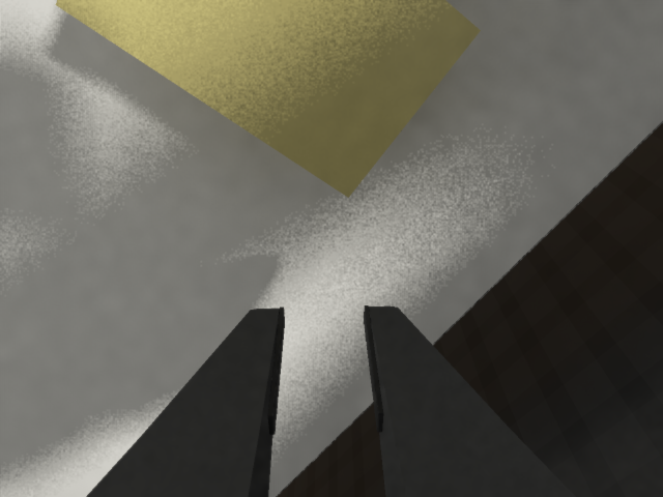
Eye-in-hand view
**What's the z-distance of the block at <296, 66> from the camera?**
3.6 inches

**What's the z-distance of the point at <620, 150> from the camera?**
5.6 inches

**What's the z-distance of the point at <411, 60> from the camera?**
3.5 inches

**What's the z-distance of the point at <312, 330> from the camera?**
6.9 inches

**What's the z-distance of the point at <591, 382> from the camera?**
6.6 inches

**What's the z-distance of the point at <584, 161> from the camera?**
5.7 inches

